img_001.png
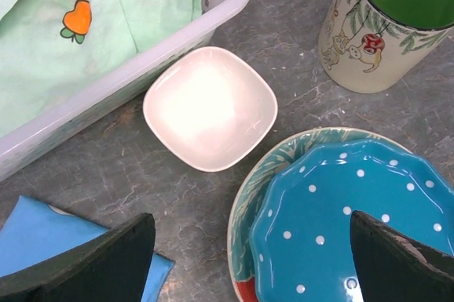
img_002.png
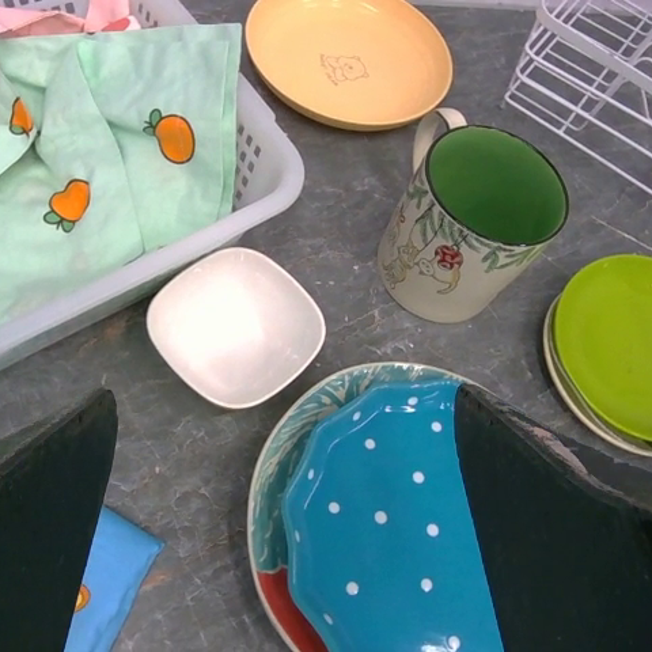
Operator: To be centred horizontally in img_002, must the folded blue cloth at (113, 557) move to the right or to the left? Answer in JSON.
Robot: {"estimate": "right"}
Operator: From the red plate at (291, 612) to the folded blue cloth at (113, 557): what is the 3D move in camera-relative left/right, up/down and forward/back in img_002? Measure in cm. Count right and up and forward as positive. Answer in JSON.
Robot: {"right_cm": -10.1, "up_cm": 2.8, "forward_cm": 0.7}
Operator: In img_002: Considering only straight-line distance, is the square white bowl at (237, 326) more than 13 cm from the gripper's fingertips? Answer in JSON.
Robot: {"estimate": true}
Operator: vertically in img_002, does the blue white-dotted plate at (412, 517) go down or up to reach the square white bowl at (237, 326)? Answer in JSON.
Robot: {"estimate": "up"}
